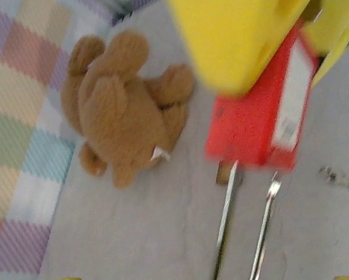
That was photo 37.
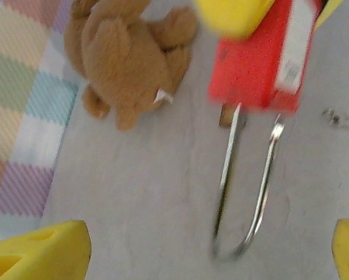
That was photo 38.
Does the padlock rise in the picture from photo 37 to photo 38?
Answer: yes
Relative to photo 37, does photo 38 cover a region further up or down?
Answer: down
